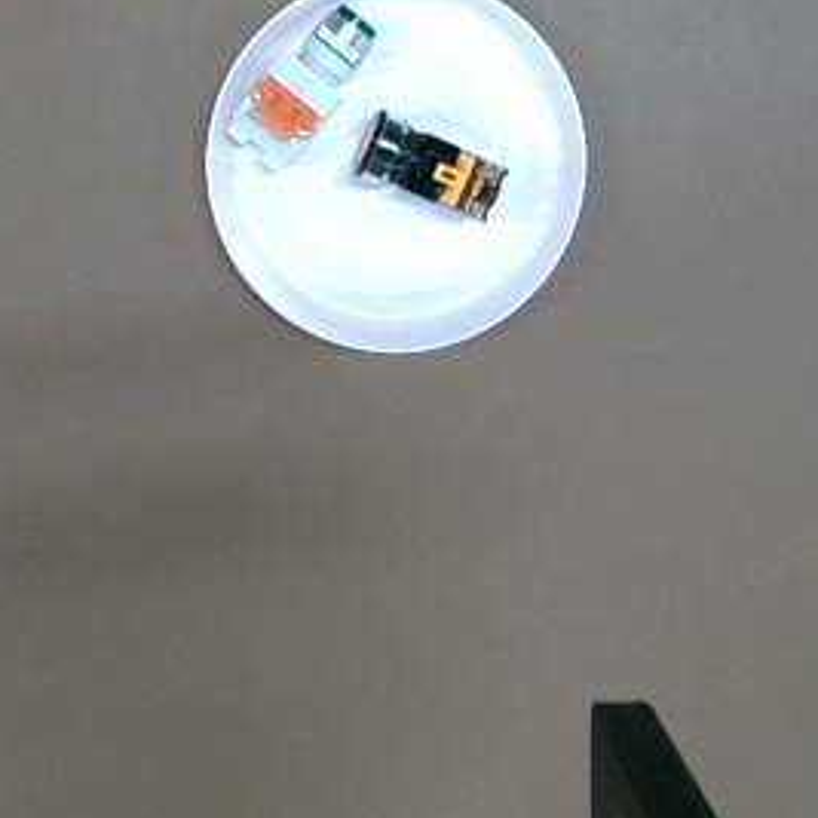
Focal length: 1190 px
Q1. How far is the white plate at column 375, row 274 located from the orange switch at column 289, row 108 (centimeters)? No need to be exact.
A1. 10 cm

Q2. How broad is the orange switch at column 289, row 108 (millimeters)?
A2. 36 mm

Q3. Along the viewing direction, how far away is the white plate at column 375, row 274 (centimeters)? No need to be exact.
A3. 60 cm

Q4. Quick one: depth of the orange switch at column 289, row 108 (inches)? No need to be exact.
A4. 22 in

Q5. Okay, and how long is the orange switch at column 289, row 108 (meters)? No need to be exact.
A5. 0.08 m

